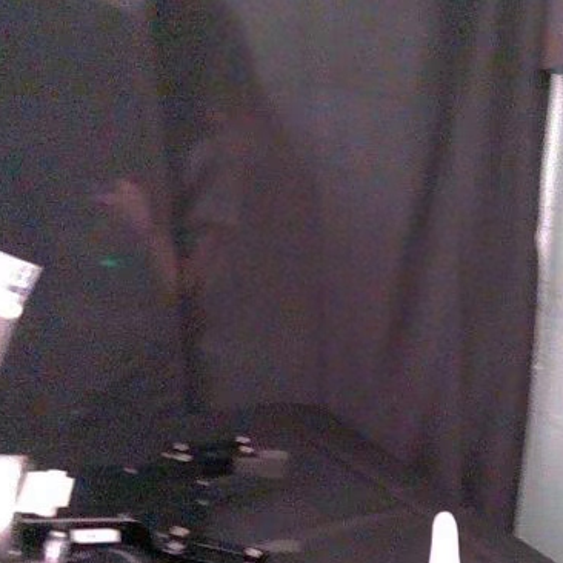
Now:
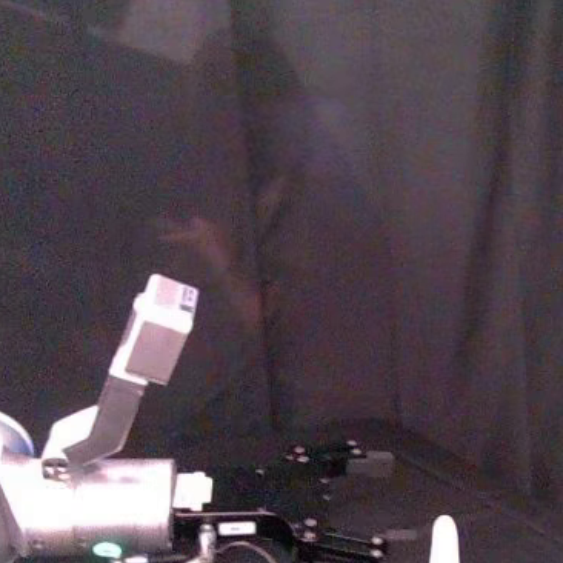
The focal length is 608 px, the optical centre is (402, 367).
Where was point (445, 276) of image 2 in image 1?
[378, 258]
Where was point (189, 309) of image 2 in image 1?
[19, 291]
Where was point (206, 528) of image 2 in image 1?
[58, 536]
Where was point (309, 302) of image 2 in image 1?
[232, 279]
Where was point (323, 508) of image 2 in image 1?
[199, 513]
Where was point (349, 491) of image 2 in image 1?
[259, 484]
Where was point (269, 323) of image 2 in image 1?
[187, 300]
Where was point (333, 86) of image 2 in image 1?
[262, 47]
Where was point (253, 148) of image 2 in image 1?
[171, 108]
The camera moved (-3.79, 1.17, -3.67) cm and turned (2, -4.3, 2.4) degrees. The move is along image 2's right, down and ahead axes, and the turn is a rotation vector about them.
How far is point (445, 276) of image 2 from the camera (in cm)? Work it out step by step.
Match in image 1: (378, 258)
Lens distortion: small
Without the rotation = (378, 258) rotated by (-2, 4.3, -2.4) degrees = (420, 280)
Parallax in x = 420 - 445 = -25 px
Pixels from centre = 420 - 402 = 18 px
Depth = (focal length × move right - pixels from centre × move ahead) / parallax = (608 × (-3.79) - 18 × (-3.67)) / (-25) = (-2304.32 - (-66.06)) / (-25) = -2238.26 / (-25) = 89.5 cm
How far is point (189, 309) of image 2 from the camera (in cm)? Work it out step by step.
Match in image 1: (19, 291)
Lens distortion: small
Without the rotation = (19, 291) rotated by (-2, 4.3, -2.4) degrees = (79, 330)
Parallax in x = 79 - 189 = -110 px
Pixels from centre = 79 - 402 = -323 px
Depth = (focal length × move right - pixels from centre × move ahead) / parallax = (608 × (-3.79) - (-323) × (-3.67)) / (-110) = (-2304.32 - 1185.41) / (-110) = -3489.73 / (-110) = 31.7 cm
